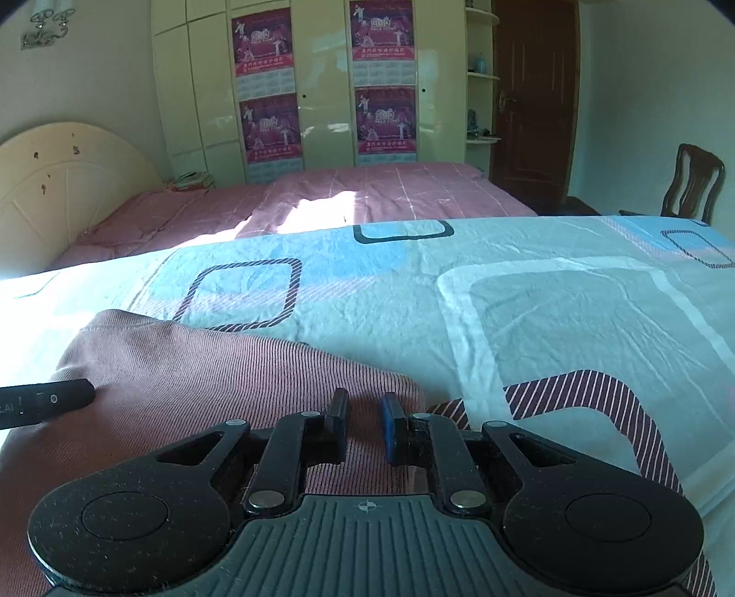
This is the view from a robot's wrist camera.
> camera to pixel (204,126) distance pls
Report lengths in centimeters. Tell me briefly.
Pixel (204,126) has a depth from the camera of 190.2 centimeters.
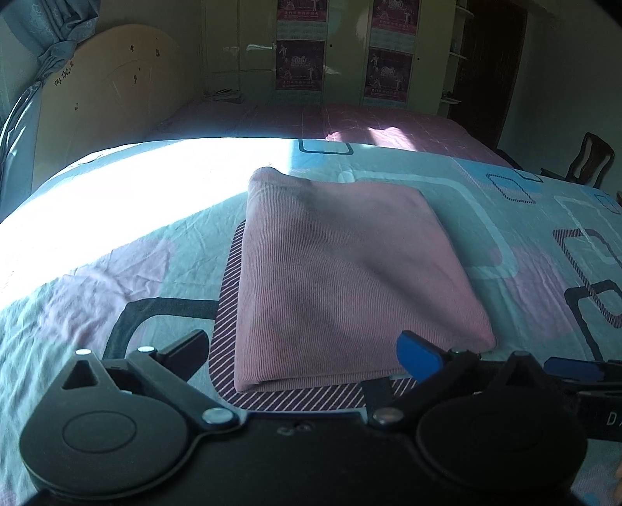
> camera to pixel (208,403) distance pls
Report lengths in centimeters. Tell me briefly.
Pixel (208,403) has a depth from the camera of 6.4 centimeters.
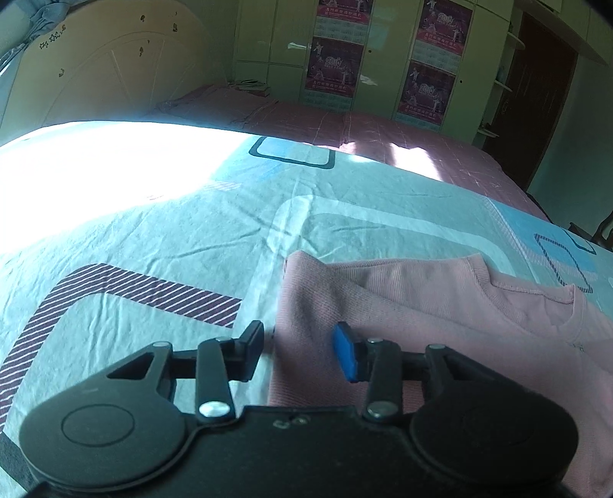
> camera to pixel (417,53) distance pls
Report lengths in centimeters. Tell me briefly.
Pixel (417,53) has a depth from the camera of 161.4 centimeters.
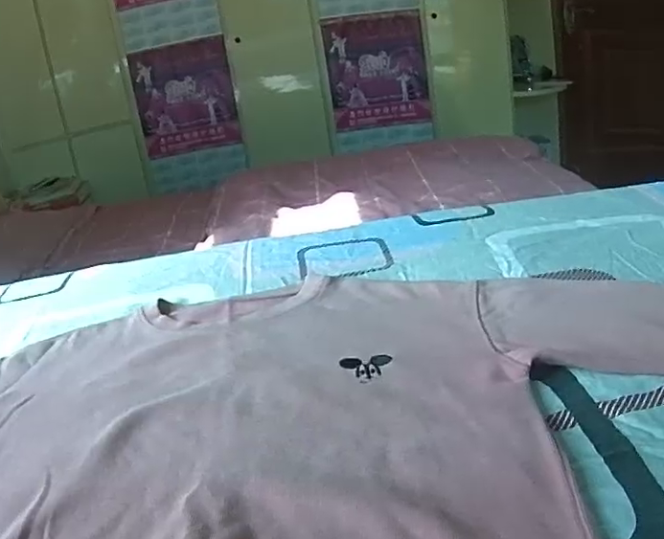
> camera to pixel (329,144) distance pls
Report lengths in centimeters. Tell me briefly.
Pixel (329,144) has a depth from the camera of 290.3 centimeters.
